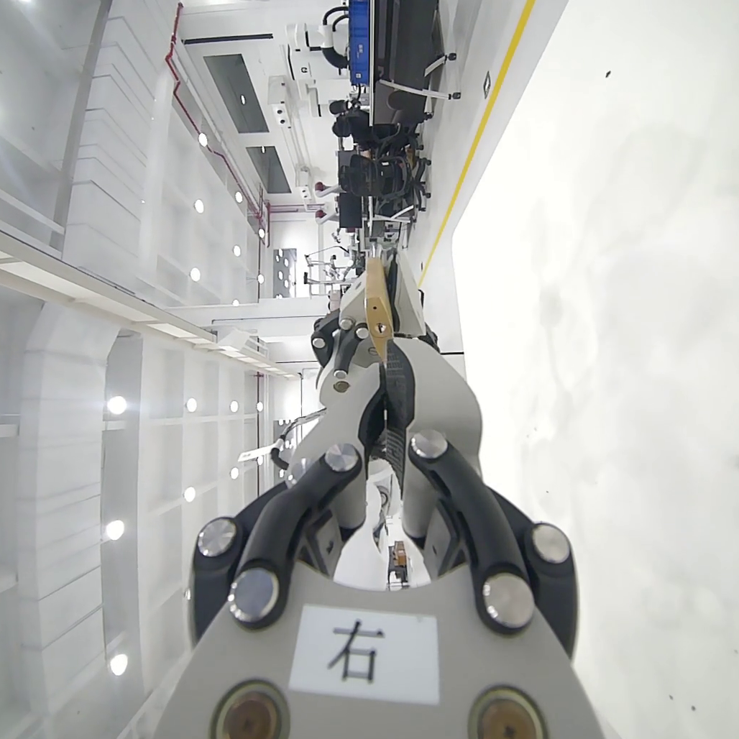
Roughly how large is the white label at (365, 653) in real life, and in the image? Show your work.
True size ~ 2.2 cm
Opposite edges: (295, 647), (437, 661)
Size in the image = sqrt((437 - 295)**2 + (661 - 647)**2) = 143 px
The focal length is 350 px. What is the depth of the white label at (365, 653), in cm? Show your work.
Depth = focal length * true size / size in the image = 350 * 2.2 / 143 = 5.4 cm
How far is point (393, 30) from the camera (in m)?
2.118
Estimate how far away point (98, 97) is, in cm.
322.4
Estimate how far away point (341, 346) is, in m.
0.221
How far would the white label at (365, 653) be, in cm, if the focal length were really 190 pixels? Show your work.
Depth = focal length * true size / size in the image = 190 * 2.2 / 143 = 2.9 cm
